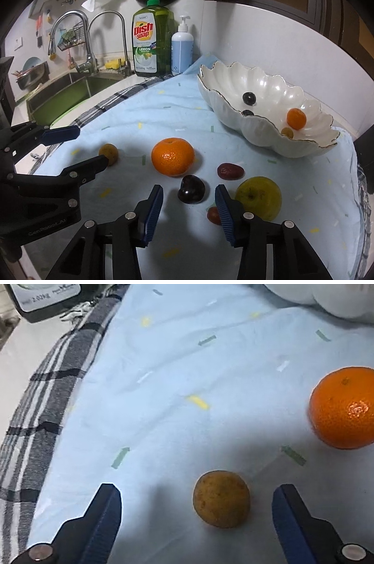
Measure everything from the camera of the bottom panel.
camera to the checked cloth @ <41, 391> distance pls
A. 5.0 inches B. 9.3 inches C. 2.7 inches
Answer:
B.
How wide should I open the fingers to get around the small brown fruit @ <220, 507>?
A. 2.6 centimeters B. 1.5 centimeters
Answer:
A.
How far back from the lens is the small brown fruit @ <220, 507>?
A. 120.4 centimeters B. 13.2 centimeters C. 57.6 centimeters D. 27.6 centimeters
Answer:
B.
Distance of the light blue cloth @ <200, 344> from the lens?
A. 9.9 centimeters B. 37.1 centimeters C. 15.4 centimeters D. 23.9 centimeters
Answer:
D.
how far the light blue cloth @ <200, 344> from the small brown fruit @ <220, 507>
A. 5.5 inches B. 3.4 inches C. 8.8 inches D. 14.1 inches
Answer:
A.
